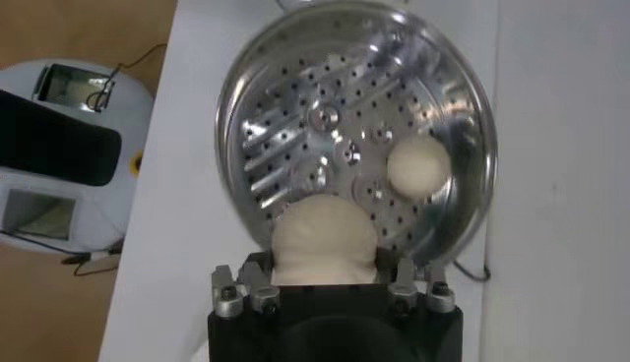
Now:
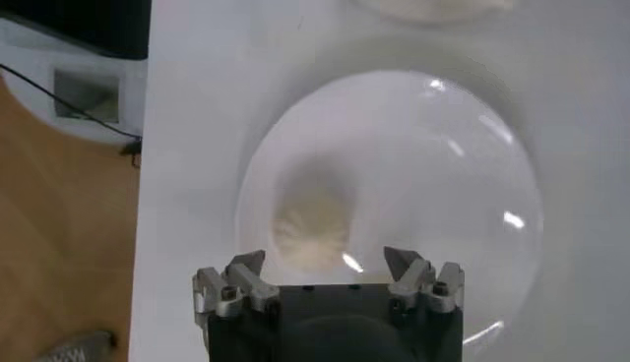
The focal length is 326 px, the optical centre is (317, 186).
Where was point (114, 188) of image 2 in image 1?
[49, 290]
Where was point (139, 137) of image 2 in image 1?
[86, 253]
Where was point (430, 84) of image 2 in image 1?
hidden
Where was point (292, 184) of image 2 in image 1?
out of view
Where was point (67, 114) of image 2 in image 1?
[14, 228]
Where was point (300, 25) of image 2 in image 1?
[235, 251]
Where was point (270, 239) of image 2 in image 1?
out of view
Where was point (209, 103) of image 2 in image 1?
[161, 308]
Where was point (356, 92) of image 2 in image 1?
hidden
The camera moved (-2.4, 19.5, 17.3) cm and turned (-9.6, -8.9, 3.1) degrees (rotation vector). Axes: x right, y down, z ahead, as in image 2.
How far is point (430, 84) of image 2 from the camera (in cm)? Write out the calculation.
In image 1: hidden, so can't triangulate
Estimated depth ≈ 33.6 cm
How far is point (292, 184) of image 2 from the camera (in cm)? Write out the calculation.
In image 1: out of view, so can't triangulate
Estimated depth ≈ 34.8 cm
